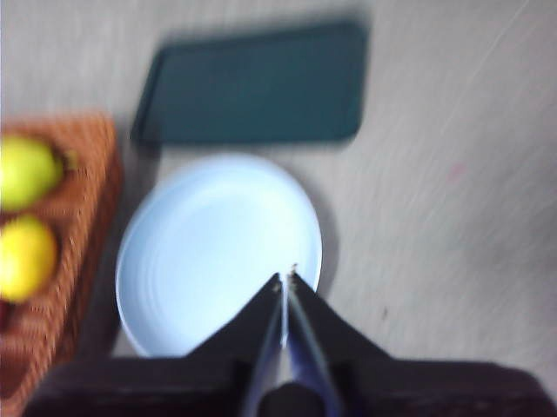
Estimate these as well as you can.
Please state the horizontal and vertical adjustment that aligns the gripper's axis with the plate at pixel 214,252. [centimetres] left 6.8, down 10.3
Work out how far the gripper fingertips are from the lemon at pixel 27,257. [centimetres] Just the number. 36.9
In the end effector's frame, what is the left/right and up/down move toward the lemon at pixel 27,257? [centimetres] left 25.5, down 11.5
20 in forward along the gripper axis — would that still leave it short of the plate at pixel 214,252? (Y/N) N
